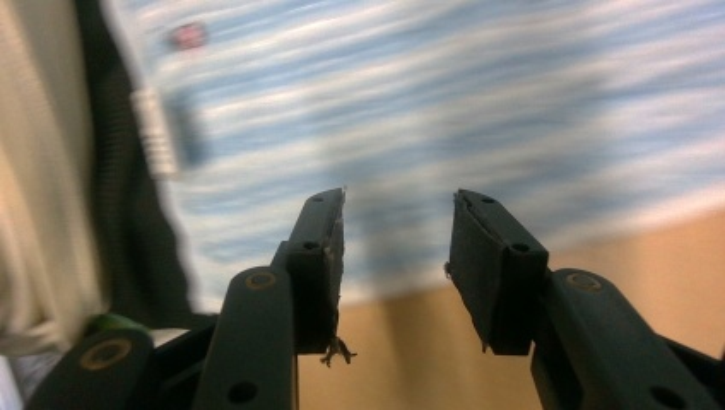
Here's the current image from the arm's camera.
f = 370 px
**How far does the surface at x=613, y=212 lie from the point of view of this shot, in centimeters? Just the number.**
13.5

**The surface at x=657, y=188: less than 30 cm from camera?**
Yes.

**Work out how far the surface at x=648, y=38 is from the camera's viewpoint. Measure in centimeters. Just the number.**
12.5

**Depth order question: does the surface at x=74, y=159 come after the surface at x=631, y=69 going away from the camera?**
Yes.

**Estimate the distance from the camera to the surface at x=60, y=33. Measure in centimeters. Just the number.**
14.7

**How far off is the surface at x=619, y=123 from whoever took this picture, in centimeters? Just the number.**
13.0

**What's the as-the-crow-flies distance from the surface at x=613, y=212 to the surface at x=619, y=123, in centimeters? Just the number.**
3.2

